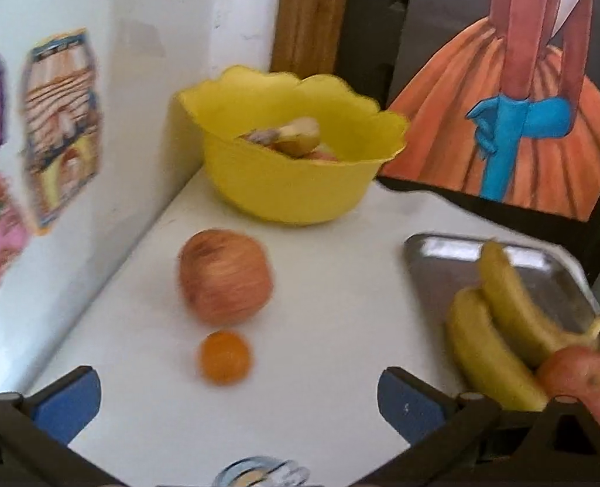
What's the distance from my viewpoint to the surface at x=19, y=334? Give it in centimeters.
18.7 cm from the camera.
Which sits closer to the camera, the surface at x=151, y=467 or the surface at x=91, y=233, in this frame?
The surface at x=151, y=467, I think.
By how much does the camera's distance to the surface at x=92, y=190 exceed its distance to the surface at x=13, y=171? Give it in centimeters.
Looks like 8.6 cm.
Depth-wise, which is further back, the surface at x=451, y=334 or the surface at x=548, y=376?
The surface at x=451, y=334 is farther.
